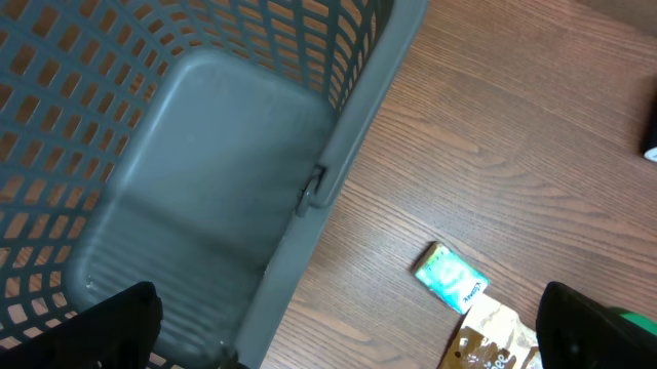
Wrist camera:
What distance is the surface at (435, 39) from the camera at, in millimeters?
The depth is 459 millimeters.
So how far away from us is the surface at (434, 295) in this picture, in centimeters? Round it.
Approximately 42 centimeters.
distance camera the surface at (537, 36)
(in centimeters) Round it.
About 46 centimeters.
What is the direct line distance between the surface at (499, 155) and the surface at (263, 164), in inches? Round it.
They're about 12 inches apart.
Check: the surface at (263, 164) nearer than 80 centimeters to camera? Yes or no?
yes
